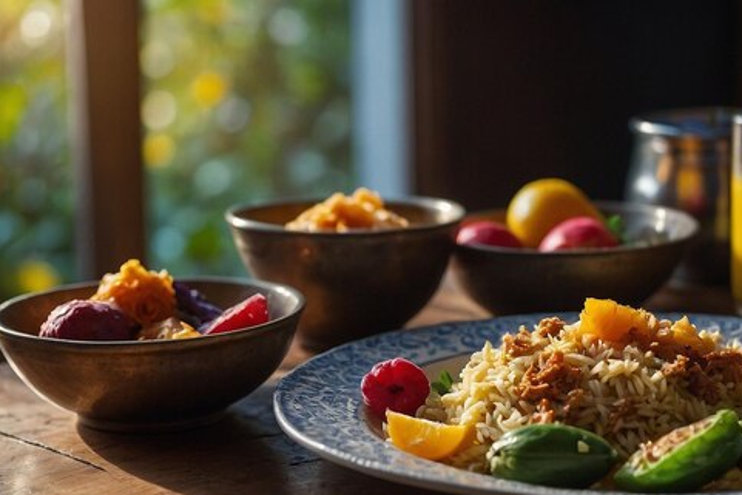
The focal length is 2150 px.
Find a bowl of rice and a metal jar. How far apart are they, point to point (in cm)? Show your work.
Bowl of rice: at (349, 256), depth ≈ 114.0 cm
Metal jar: at (687, 181), depth ≈ 131.0 cm
Offset across the image ≈ 20.5 cm
Depth offset = 131.0 - 114.0 = 17.0 cm
Straight-line distance = √(offset across the image² + depth offset²) = √(20.5² + 17.0²) = 26.6 cm
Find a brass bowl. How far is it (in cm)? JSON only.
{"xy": [148, 364], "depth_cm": 97.7}
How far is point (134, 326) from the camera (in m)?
1.031
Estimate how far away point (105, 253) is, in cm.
158.8
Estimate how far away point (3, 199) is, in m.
1.716
